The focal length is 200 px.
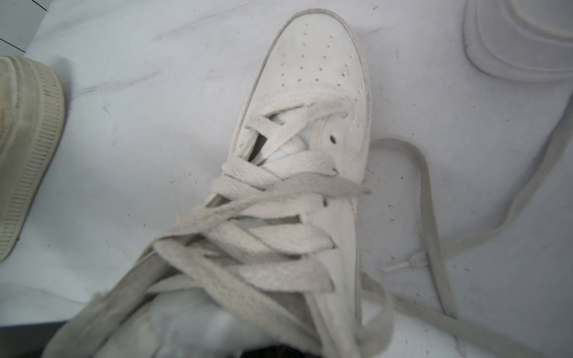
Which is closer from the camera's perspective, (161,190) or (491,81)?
(491,81)

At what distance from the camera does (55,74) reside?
272 mm

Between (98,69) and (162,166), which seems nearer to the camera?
(162,166)

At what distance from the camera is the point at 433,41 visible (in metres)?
0.158

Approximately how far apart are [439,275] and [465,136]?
92mm

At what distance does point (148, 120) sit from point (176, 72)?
5.9 centimetres

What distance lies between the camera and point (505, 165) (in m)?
0.133

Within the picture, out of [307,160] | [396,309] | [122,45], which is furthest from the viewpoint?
[122,45]

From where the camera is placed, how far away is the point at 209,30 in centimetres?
22.8

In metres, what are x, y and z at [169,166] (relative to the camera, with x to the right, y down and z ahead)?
(-0.112, -0.011, 0.206)

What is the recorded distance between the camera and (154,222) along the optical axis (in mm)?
198

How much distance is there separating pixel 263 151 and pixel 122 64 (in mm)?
286

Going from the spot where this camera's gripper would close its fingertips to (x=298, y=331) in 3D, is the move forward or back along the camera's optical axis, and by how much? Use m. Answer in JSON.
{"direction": "back", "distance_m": 0.036}

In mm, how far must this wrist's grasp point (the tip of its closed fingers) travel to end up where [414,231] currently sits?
105

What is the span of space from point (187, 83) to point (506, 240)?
294 mm

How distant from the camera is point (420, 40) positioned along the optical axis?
0.161 meters

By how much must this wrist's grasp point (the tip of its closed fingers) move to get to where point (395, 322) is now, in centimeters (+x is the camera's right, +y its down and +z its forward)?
(7.6, 3.8, 3.7)

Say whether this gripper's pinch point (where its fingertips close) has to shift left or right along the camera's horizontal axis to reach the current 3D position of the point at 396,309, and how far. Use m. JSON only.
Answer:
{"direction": "right", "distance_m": 0.078}

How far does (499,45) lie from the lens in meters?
0.123

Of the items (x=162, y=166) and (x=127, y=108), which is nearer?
(x=162, y=166)

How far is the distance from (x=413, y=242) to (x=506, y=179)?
0.229ft

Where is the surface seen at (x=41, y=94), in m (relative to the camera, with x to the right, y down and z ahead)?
(-0.295, -0.098, 0.249)

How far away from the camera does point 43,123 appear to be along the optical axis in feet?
0.802

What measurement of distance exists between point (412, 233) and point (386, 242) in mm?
18

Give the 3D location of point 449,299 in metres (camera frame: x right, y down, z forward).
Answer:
(0.108, 0.071, 0.127)

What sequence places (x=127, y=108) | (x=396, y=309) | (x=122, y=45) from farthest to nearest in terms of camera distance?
(x=122, y=45)
(x=127, y=108)
(x=396, y=309)

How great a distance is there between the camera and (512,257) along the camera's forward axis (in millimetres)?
122
